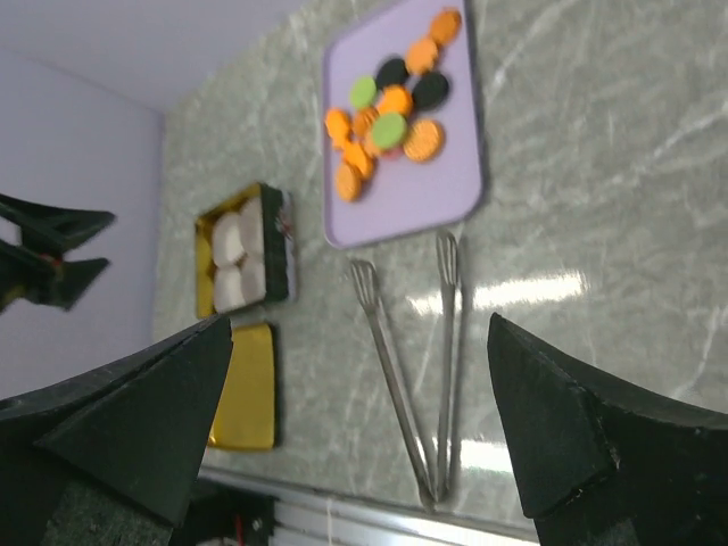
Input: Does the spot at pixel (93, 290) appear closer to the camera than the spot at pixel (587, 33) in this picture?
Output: No.
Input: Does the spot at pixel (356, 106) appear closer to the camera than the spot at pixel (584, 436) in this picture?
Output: No.
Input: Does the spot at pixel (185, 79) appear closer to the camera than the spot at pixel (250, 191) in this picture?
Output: No.
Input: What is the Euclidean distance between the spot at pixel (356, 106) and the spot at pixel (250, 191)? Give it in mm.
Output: 199 mm.
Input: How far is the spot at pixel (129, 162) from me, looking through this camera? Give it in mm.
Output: 904 mm.
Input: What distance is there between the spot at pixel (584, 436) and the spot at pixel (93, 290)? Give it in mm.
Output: 918 mm.
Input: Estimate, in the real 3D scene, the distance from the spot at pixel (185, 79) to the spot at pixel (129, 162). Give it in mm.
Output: 205 mm.
